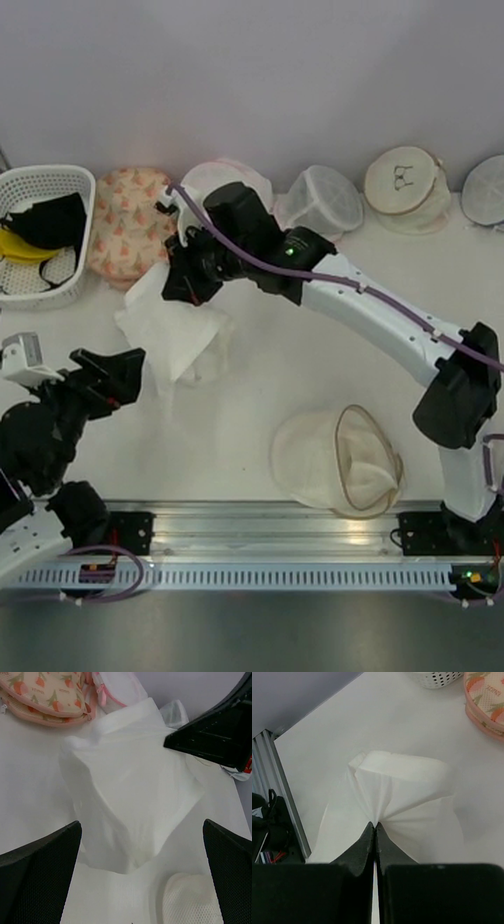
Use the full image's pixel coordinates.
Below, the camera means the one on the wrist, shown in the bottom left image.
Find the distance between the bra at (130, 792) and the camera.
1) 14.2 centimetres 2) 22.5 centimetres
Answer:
2) 22.5 centimetres
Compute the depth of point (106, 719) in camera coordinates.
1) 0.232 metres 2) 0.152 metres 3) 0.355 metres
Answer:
1) 0.232 metres
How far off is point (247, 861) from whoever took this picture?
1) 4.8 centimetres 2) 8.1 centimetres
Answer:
2) 8.1 centimetres
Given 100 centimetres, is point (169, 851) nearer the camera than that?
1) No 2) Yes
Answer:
2) Yes
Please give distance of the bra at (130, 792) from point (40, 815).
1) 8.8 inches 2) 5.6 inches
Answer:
1) 8.8 inches
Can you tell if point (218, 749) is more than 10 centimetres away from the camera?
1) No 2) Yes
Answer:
2) Yes
